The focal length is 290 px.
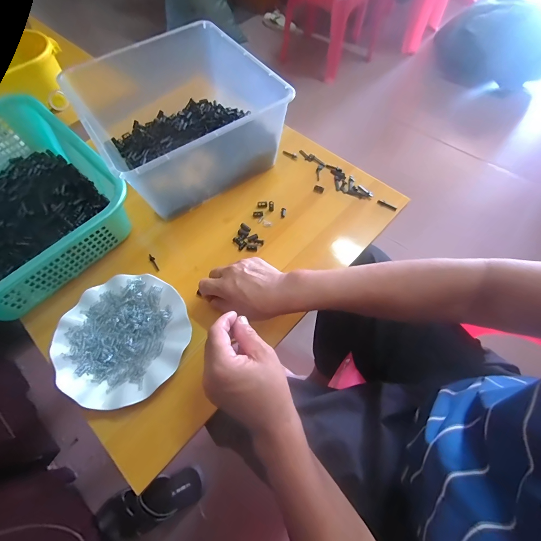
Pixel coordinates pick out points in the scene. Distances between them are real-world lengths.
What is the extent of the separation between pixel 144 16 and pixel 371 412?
2443mm

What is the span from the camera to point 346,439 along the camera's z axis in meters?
0.405

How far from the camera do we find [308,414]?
1.410ft

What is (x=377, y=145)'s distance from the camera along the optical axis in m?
1.615

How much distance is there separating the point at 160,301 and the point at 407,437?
1.320 feet

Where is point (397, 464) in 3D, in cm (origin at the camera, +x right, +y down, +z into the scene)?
(16.7, 25.6, 38.2)

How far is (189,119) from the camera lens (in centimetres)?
62.1

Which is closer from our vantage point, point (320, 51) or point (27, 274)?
point (27, 274)

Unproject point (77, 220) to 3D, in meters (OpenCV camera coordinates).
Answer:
(-0.323, -0.084, 0.486)

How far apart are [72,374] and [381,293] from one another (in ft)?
1.363

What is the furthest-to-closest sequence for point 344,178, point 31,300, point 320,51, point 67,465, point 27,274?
point 320,51 > point 67,465 > point 344,178 > point 31,300 > point 27,274

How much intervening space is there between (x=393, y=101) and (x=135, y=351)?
6.429 feet

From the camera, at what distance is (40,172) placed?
21.69 inches

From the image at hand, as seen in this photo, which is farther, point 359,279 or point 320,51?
point 320,51

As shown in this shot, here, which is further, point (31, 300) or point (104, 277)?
point (104, 277)

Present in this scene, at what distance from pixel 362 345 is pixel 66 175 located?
25.07 inches

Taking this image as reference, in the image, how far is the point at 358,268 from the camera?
36.3 cm

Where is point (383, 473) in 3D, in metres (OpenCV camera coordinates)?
(0.146, 0.262, 0.375)

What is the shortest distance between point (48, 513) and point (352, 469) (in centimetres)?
66.4

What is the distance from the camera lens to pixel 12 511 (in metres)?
0.554

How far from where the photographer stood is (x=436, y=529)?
0.248 metres

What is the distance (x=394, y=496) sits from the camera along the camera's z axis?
0.355 m

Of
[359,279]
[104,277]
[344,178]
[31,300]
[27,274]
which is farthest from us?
[344,178]
